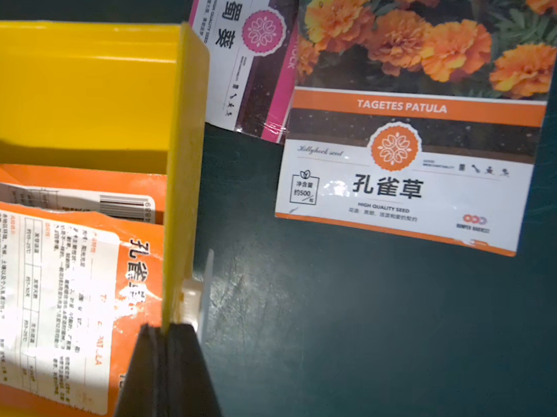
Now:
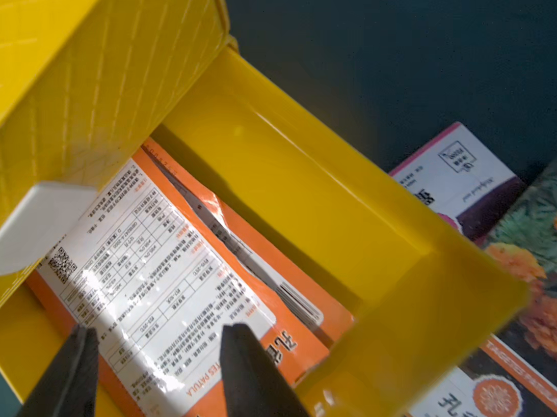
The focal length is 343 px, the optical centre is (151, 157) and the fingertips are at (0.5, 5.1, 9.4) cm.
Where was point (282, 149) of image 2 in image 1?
[30, 69]
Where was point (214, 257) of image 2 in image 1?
[32, 222]
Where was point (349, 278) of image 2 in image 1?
[149, 140]
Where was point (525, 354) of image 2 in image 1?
[393, 86]
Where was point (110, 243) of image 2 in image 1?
out of view
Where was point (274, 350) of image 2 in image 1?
[136, 264]
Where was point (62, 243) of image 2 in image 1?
out of view
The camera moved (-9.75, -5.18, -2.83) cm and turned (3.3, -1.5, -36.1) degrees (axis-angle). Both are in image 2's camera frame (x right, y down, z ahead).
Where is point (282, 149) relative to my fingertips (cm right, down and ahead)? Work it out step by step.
In image 1: (30, 69)
Lens distortion: small
Without the rotation = (30, 69) rotated by (-3.3, 1.5, 36.1) degrees = (109, 39)
Shift in x = 109 - 282 = -173 px
Pixels from centre = 109 - 151 = -42 px
Depth = (focal length * move right - pixels from centre * move ahead) / shift = (343 * (-9.75) - (-42) * (-2.83)) / (-173) = (-3344.25 - 118.86) / (-173) = -3463.11 / (-173) = 20.0 cm
Right of the camera = (x - centre x) * depth / focal length = (282 - 151) * 20.0 / 343 = 7.6 cm
Down from the camera = (y - centre y) * depth / focal length = (149 - 157) * 20.0 / 343 = -0.5 cm
From the fingertips = (right, down, depth) - fingertips = (7.6, -0.5, 20.0) - (0.5, 5.1, 9.4) = (7.1, -5.6, 10.6) cm
Between the fingers? no
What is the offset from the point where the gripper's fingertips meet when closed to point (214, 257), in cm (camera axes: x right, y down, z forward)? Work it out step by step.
In image 1: (32, 222)
Lens distortion: small
Without the rotation = (32, 222) rotated by (-3.3, 1.5, 36.1) degrees = (19, 161)
Shift in x = 19 - 214 = -195 px
Pixels from centre = 19 - 151 = -132 px
Depth = (focal length * move right - pixels from centre * move ahead) / shift = (343 * (-9.75) - (-132) * (-2.83)) / (-195) = (-3344.25 - 373.56) / (-195) = -3717.81 / (-195) = 19.1 cm
Right of the camera ≈ 3.5 cm
Down from the camera ≈ 5.2 cm
From the fingertips = (right, down, depth) - fingertips = (3.5, 5.2, 19.1) - (0.5, 5.1, 9.4) = (3.0, 0.1, 9.7) cm
Between the fingers? no
